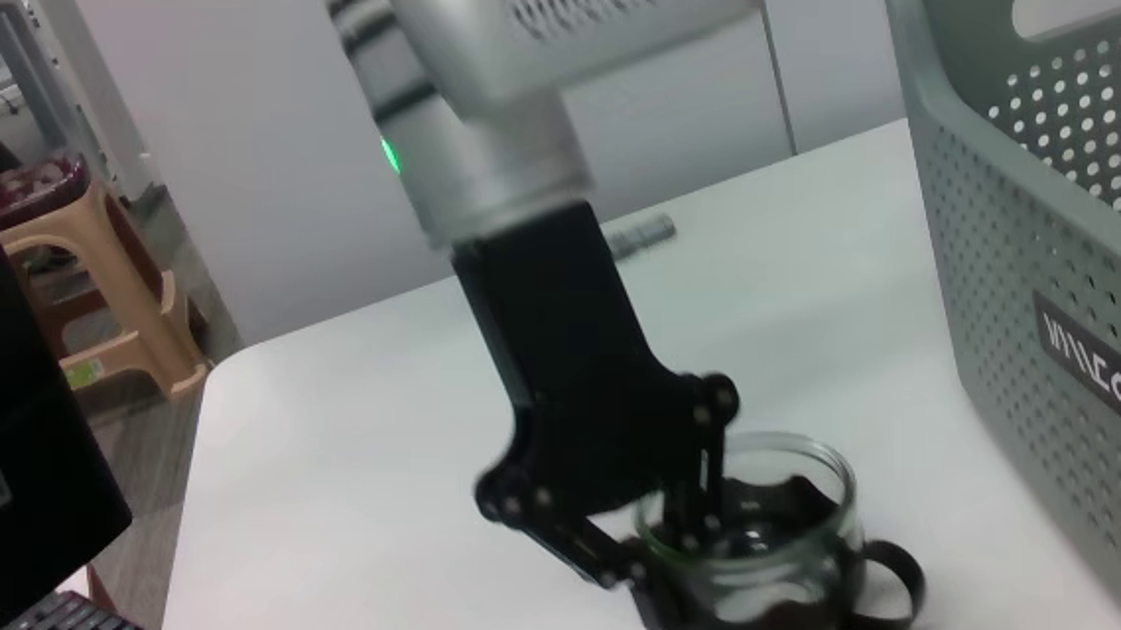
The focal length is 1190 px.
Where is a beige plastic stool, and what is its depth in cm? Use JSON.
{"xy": [150, 308], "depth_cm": 230.8}
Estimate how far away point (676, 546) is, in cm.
37.6
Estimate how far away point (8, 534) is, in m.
0.732
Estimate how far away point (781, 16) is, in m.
0.751
